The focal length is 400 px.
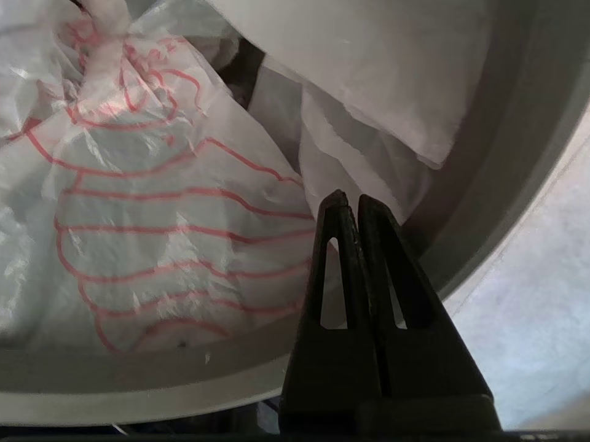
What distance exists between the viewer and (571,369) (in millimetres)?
670

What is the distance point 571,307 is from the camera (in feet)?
1.824

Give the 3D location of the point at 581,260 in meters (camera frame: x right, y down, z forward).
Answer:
(0.380, 0.053, 0.493)

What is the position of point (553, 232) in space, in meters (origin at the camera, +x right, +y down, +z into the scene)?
(0.319, 0.015, 0.463)

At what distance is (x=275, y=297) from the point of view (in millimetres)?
167

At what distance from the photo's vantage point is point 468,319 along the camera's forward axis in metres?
0.577

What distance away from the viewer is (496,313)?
56.7 centimetres

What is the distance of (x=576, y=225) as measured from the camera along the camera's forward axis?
0.455m

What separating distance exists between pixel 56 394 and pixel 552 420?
38.66 inches

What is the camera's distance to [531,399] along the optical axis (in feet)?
2.430

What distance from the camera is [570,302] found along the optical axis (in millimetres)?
550
